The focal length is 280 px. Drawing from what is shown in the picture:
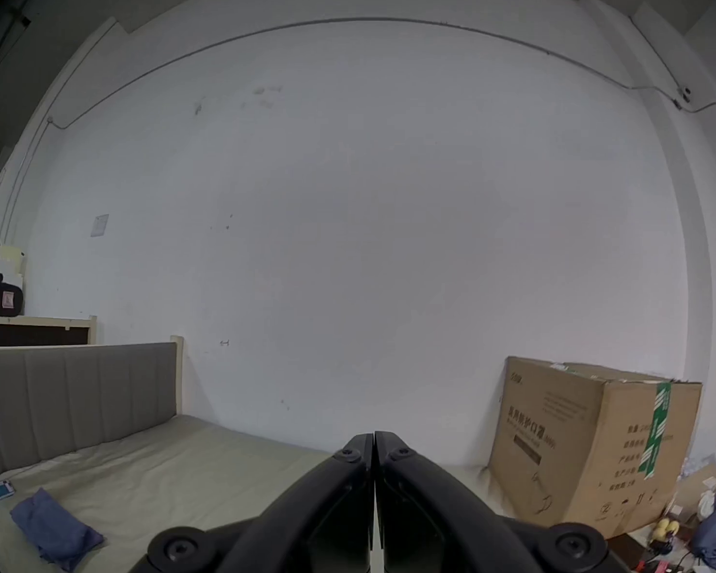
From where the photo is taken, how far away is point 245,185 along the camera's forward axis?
128.2 centimetres

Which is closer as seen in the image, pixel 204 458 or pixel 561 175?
pixel 204 458

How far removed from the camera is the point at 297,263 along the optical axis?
3.886 feet

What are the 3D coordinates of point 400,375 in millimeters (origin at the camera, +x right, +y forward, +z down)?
(169, 1067, 362)

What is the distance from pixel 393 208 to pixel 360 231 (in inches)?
7.02

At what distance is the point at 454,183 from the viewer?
115.4 cm

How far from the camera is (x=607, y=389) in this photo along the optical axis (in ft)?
1.362

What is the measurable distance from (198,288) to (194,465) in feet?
2.707

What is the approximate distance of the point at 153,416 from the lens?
926 millimetres

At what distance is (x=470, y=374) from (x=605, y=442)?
65.2 cm

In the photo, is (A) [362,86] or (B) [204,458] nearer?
(B) [204,458]

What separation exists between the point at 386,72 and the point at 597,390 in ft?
5.772

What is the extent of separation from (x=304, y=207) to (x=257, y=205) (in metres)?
0.246

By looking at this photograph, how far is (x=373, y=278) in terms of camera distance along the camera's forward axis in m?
1.136

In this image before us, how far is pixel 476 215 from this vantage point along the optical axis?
3.677 feet

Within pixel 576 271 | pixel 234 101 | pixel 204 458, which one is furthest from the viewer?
pixel 234 101

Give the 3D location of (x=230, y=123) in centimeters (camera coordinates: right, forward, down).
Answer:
(-77.2, 137.3, -98.8)

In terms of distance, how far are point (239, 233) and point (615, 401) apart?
4.987 feet

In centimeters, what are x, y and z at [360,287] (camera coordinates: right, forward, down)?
(1.2, 113.7, 0.5)

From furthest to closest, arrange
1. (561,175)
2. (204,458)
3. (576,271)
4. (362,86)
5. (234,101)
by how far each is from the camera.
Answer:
(234,101), (362,86), (561,175), (576,271), (204,458)

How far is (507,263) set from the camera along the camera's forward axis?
1.075 meters

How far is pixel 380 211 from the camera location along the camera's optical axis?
1.174 m

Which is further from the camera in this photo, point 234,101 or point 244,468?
point 234,101
